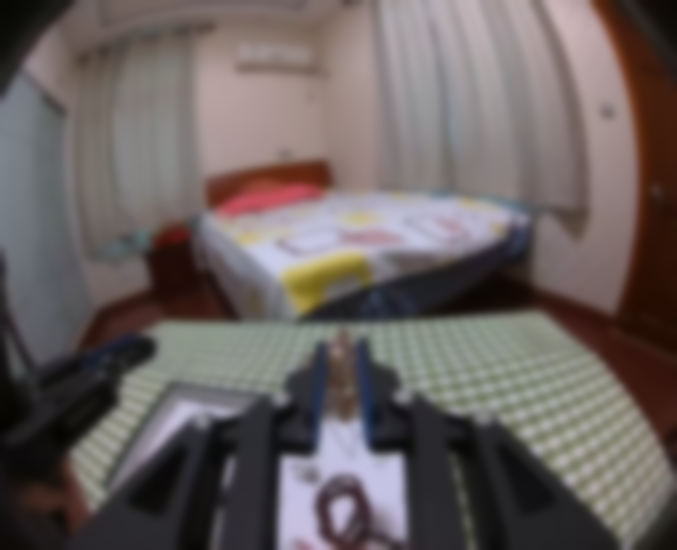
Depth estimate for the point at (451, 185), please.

The camera is 1.60 m from the point at (451, 185).

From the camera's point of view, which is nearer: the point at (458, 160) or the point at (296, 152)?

Looks like the point at (458, 160).

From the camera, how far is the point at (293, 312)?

Looks like 0.53 m.

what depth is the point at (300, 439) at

0.06 m.

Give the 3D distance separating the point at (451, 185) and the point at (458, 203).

Around 0.36 m, point to point.

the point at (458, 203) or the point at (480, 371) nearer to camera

The point at (480, 371).

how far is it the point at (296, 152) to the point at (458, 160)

I get 1.82 m.

